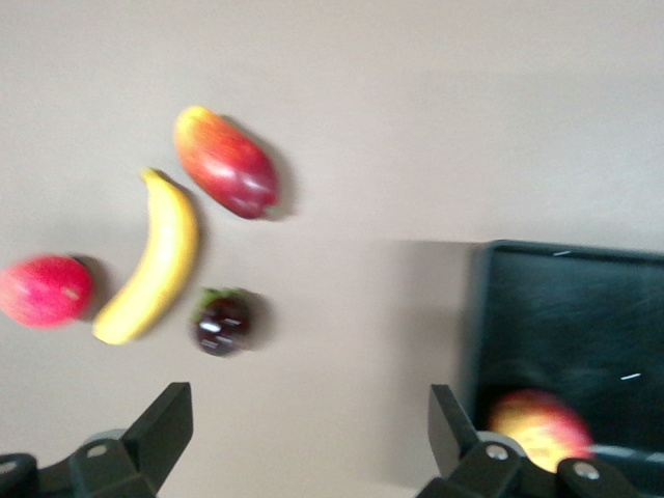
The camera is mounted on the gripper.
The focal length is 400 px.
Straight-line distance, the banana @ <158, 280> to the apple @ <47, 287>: 11.0 centimetres.
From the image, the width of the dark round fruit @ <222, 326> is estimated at 5.2 centimetres.
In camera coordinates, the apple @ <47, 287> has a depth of 39.1 centimetres.
